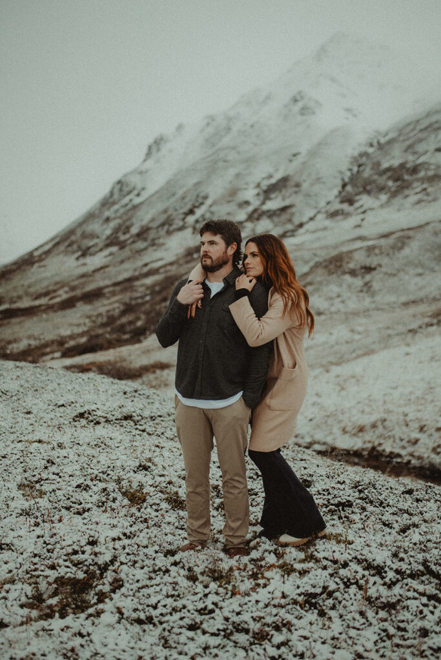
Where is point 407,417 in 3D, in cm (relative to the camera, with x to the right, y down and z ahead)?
(713, 333, 1481)

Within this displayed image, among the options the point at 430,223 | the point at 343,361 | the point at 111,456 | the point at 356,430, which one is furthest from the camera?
the point at 430,223

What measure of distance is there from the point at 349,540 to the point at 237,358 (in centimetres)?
372

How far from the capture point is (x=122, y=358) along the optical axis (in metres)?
31.7

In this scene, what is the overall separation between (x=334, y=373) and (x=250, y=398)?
17.0 m

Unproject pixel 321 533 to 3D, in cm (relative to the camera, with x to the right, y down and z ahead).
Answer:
(169, 341, 648)

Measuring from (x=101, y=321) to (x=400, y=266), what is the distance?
3293cm

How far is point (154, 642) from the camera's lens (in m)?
4.60

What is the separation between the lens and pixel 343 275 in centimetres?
3844

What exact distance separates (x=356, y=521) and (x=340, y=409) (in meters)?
10.3

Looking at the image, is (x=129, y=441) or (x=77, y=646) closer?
(x=77, y=646)

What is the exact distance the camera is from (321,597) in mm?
5266

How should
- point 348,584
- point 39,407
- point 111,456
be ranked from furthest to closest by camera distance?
point 39,407 > point 111,456 > point 348,584

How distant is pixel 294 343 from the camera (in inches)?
230

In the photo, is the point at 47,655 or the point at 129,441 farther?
the point at 129,441

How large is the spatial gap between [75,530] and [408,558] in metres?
5.34

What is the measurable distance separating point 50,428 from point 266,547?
23.8 feet

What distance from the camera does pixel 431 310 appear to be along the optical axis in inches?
1115

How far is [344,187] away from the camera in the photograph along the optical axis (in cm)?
7569

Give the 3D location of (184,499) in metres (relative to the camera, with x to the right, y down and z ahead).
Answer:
(-0.72, 3.46, 7.89)

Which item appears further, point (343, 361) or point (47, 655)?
point (343, 361)

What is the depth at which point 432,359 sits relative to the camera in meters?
19.5

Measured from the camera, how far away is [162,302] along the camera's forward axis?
4694 centimetres
